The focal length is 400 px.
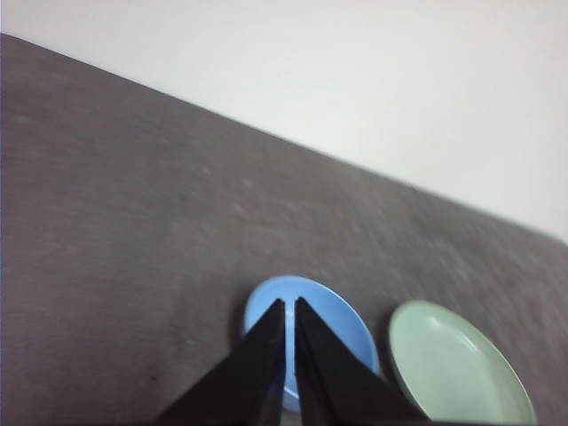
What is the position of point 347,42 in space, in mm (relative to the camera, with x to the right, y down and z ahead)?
(95, -287, 677)

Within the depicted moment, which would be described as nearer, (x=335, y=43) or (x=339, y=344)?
(x=339, y=344)

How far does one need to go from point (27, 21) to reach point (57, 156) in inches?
11.20

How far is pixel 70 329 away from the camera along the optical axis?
330 millimetres

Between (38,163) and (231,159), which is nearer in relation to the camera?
(38,163)

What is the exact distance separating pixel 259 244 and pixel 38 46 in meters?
0.471

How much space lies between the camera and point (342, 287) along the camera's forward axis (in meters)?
0.528

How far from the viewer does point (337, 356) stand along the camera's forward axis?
0.086 m

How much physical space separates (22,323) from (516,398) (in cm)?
53.2

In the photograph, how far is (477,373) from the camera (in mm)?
518

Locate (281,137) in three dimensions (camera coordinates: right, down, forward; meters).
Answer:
(-0.017, -0.147, 0.776)

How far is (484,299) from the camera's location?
67.7cm

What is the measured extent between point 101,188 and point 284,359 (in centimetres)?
41.8

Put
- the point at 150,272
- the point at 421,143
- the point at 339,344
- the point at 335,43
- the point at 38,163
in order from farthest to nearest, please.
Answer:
the point at 421,143
the point at 335,43
the point at 38,163
the point at 150,272
the point at 339,344

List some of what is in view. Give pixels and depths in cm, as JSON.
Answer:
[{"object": "bowl", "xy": [344, 323], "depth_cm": 42.1}, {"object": "plate", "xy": [458, 367], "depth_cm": 51.0}]

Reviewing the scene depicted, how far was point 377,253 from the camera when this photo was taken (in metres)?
0.630

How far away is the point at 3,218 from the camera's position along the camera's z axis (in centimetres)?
37.6

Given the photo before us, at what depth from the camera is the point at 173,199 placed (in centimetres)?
50.4
